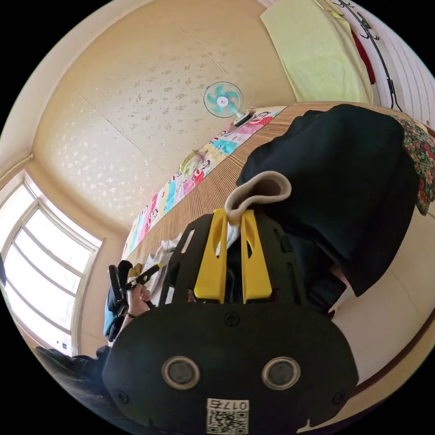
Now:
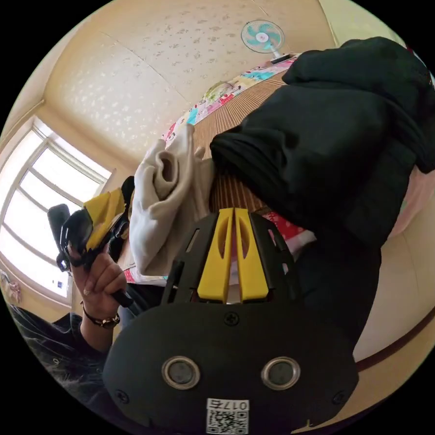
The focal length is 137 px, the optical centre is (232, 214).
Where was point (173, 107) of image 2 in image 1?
[153, 179]
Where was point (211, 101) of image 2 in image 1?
[186, 176]
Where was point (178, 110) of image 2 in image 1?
[158, 182]
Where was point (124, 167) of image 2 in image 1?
[113, 236]
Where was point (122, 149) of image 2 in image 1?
[111, 218]
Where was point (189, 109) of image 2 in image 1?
[168, 181]
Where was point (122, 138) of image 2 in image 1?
[109, 208]
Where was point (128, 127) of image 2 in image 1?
[114, 198]
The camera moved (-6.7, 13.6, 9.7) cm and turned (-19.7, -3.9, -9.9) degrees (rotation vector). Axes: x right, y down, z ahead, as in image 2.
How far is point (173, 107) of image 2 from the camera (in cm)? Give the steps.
Same point in image 1: (153, 179)
Lens distortion: too large to triangulate
Depth by eye ≈ 113.8 cm
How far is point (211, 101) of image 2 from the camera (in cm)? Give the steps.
Same point in image 1: (186, 176)
Lens distortion: too large to triangulate
Depth by eye ≈ 87.4 cm
